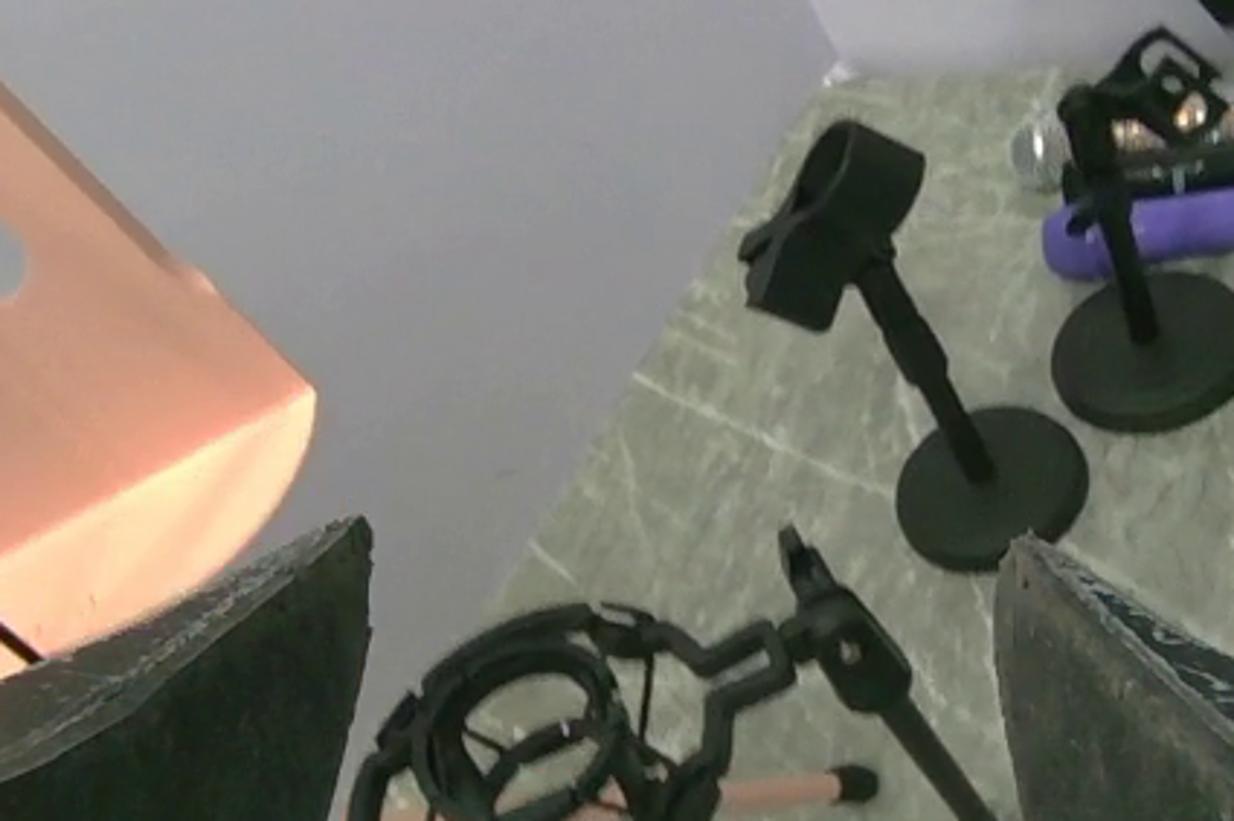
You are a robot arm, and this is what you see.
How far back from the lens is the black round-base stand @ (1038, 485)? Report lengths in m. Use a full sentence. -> The camera sees the black round-base stand @ (1038, 485) at a depth of 0.687 metres.
